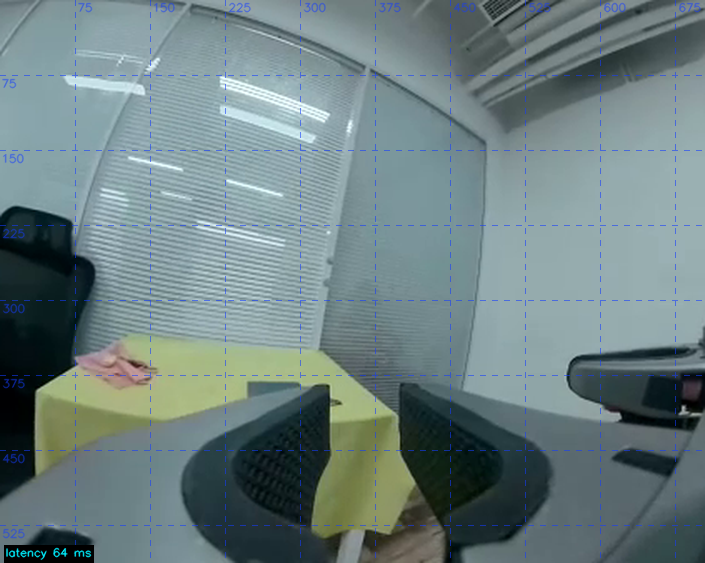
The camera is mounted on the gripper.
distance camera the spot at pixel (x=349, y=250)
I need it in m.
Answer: 1.20 m.
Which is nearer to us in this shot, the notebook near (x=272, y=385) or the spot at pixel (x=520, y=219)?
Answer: The notebook near (x=272, y=385).
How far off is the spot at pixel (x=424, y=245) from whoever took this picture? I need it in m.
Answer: 1.39 m.
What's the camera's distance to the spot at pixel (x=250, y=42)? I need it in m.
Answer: 0.91 m.
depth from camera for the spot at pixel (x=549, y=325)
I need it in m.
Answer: 1.21 m.
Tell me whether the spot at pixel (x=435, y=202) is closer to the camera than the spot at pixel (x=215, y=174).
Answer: No.
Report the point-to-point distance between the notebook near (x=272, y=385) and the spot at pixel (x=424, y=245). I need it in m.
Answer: 1.10 m.
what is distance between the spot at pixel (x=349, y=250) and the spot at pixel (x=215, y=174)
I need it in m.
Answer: 0.68 m.
